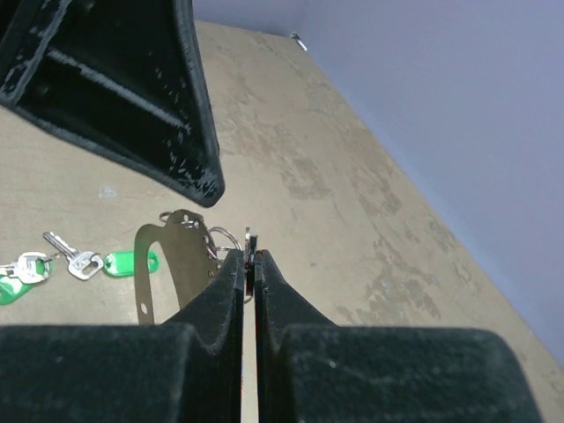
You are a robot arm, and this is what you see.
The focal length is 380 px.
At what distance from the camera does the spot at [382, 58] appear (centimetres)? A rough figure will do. Estimated at 74 centimetres.
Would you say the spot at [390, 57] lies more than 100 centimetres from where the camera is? No.
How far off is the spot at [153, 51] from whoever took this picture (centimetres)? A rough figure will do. Its depth is about 12 centimetres.
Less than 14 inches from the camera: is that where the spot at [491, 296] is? No.
